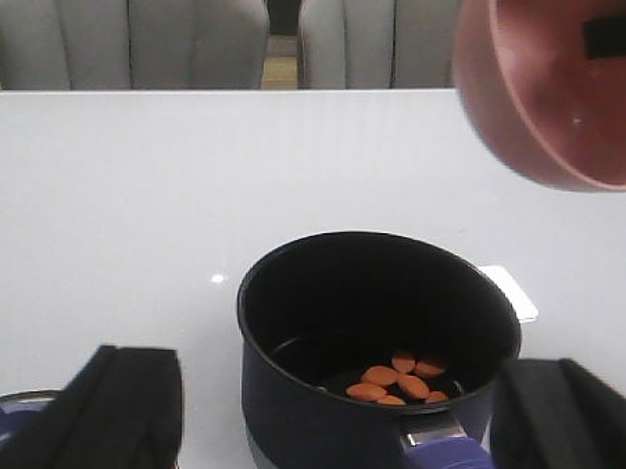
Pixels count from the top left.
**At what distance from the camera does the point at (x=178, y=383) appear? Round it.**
10 centimetres

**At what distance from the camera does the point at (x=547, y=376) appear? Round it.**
10 centimetres

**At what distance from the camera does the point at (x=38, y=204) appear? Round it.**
65 centimetres

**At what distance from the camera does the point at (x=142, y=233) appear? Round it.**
62 centimetres

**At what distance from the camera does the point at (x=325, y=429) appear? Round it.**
36 centimetres

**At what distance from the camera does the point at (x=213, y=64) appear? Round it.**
132 centimetres

